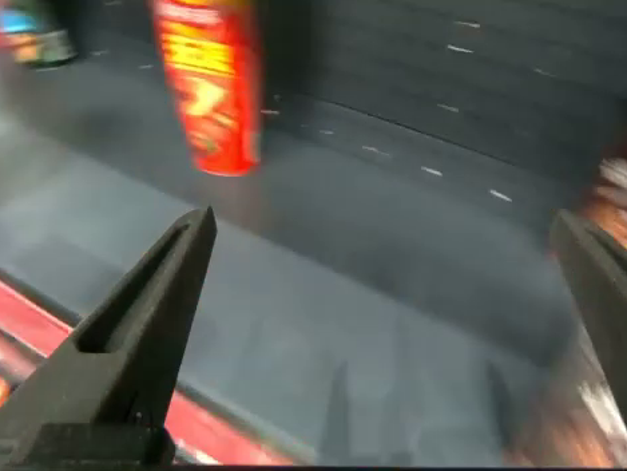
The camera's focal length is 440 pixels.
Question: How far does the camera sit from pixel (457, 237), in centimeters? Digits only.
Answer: 39.5

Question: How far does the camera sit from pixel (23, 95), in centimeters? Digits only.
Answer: 55.6

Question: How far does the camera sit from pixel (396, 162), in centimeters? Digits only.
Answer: 45.9

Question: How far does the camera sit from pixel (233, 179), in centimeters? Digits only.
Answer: 45.3

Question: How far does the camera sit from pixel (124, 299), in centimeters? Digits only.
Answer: 9.0

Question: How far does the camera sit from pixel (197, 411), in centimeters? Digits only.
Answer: 30.0

